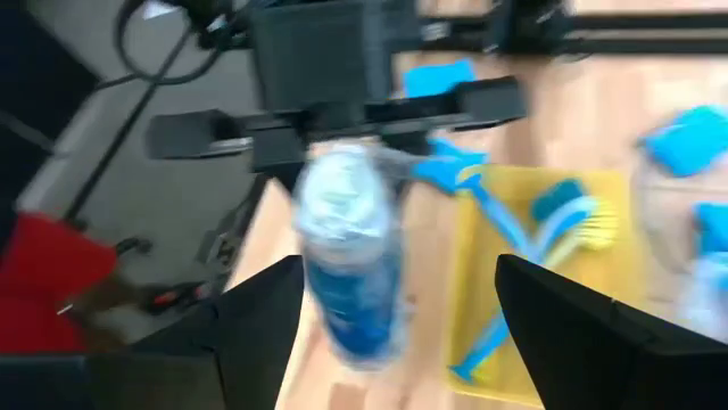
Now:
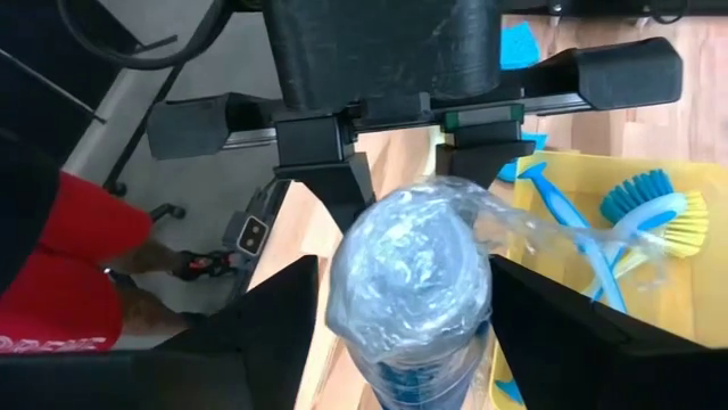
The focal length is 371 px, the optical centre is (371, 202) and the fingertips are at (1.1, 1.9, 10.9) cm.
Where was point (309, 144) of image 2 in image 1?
[275, 146]
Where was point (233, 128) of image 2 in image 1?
[216, 136]
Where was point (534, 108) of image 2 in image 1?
[442, 121]
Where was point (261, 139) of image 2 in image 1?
[236, 146]
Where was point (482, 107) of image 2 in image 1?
[402, 122]
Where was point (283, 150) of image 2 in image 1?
[256, 151]
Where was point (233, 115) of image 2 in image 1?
[215, 126]
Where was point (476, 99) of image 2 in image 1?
[396, 115]
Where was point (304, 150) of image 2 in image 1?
[271, 151]
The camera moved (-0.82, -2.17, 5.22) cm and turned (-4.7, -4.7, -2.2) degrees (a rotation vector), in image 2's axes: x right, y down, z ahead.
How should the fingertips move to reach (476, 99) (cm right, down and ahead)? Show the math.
In image 1: (396, 115)
Lens distortion: small
Without the rotation = (396, 115) rotated by (4.7, 4.7, 2.2) degrees = (432, 83)
Parallax in x = 432 - 476 = -44 px
Pixels from centre = 432 - 371 = 61 px
Depth = (focal length * move right - pixels from centre * move ahead) / parallax = (371 * (-0.82) - 61 * 5.22) / (-44) = (-304.22 - 318.42) / (-44) = -622.64 / (-44) = 14.2 cm
Right of the camera = (x - centre x) * depth / focal length = (476 - 371) * 14.2 / 371 = 4.0 cm
Down from the camera = (y - centre y) * depth / focal length = (99 - 202) * 14.2 / 371 = -3.9 cm
Offset = (right, down, depth) - fingertips = (4.0, -3.9, 14.2) - (1.1, 1.9, 10.9) = (2.9, -5.8, 3.3) cm
Would the fingertips close on that exact spot? no
